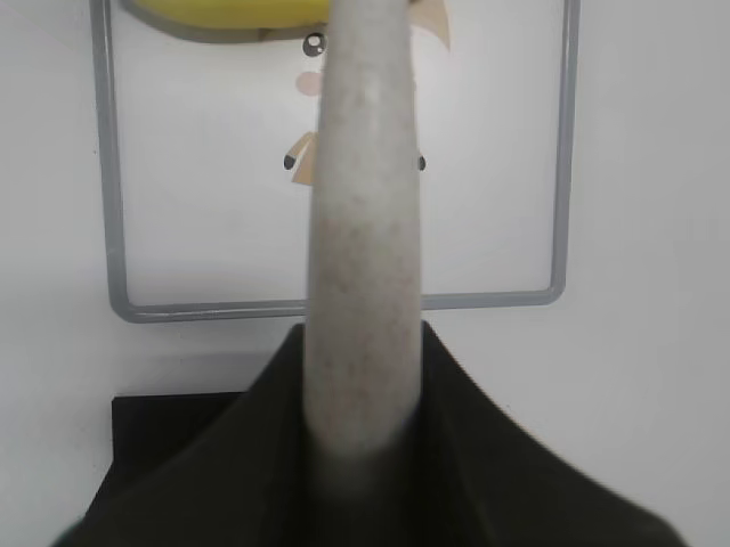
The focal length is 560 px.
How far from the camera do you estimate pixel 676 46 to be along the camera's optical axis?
0.924ft

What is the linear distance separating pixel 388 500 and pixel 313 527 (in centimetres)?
1.4

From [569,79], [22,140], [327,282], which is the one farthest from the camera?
[569,79]

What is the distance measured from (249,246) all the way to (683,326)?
0.23m

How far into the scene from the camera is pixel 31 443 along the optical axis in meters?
0.27

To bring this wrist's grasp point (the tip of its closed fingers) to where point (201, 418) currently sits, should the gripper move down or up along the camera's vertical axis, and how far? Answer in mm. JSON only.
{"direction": "down", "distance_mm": 55}

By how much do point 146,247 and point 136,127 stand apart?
5.4cm

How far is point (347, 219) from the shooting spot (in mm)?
78

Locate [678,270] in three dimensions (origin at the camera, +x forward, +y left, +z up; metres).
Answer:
(0.299, -0.165, -0.010)

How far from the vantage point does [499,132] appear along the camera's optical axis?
27.3 centimetres

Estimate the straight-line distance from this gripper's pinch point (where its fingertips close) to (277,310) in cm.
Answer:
15.5

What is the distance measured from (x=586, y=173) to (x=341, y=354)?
0.24 meters

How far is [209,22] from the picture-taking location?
228 mm

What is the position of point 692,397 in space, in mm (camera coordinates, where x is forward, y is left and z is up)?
(311, -180, -80)

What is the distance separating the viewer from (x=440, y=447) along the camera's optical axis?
76mm

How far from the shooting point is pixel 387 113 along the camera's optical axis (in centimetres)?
8.0

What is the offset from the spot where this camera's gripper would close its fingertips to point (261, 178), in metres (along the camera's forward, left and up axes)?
(0.139, 0.048, 0.060)

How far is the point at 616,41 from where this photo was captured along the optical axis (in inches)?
10.90

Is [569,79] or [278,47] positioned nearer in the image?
[278,47]

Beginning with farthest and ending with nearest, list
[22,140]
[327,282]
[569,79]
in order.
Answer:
1. [569,79]
2. [22,140]
3. [327,282]

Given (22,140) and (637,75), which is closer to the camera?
(22,140)

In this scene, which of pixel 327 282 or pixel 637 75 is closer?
pixel 327 282

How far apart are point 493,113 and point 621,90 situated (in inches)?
2.65

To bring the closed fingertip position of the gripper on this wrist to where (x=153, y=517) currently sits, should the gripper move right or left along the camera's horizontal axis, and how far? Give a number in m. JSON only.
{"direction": "left", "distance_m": 0.021}

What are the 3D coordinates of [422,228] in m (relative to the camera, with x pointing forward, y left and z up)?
(0.274, -0.027, 0.012)

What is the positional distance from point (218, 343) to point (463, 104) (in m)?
0.17

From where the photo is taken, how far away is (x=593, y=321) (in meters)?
0.30
